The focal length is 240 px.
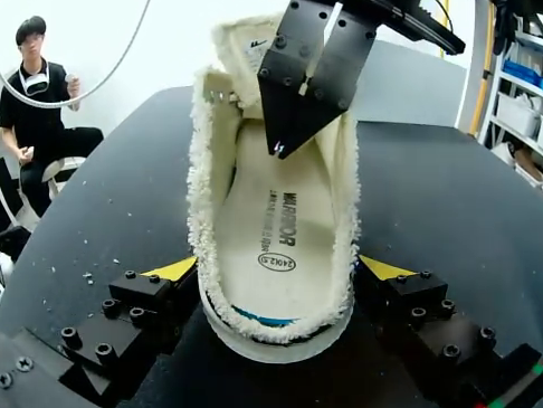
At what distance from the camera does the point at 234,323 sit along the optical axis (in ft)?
0.262

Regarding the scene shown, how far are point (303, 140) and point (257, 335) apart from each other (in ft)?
0.286

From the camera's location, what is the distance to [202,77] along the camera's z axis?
109 millimetres

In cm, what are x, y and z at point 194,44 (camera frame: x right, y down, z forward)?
(-47.9, -94.8, 113.4)

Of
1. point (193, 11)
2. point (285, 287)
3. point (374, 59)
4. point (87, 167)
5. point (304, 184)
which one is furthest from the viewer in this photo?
point (193, 11)

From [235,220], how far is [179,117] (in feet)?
0.994

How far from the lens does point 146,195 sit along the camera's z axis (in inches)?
7.45

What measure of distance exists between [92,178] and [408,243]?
1.022ft

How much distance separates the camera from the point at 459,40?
7.0 centimetres

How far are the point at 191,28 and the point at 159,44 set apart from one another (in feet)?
0.742

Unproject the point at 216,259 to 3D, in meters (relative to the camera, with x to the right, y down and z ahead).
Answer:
(-0.022, 0.023, 0.092)

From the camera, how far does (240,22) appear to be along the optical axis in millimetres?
111

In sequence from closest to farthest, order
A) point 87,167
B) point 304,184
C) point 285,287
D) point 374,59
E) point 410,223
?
point 285,287, point 304,184, point 410,223, point 87,167, point 374,59

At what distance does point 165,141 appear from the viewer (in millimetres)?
278

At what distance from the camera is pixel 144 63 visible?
1.136m

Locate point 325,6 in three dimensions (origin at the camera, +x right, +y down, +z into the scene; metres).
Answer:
(0.025, -0.091, 0.079)

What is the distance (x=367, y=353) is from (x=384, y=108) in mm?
373

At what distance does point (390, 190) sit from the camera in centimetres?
20.2

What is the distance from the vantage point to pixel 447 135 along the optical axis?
0.336 m

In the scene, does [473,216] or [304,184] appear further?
[473,216]

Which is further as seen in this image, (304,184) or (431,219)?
(431,219)

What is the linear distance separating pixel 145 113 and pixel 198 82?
14.39 inches

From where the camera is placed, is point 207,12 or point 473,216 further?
point 207,12
